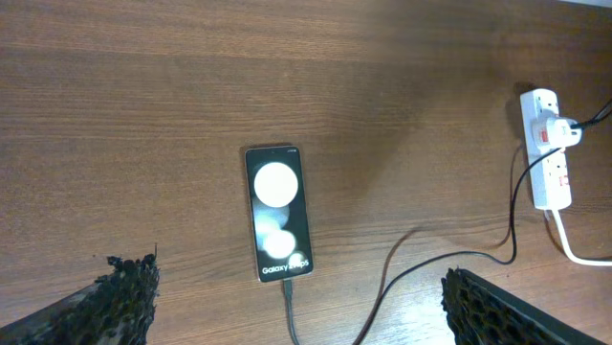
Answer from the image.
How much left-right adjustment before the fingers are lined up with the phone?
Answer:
Probably 0.033 meters left.
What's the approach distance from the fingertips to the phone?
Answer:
Roughly 0.257 meters ahead of the tips.
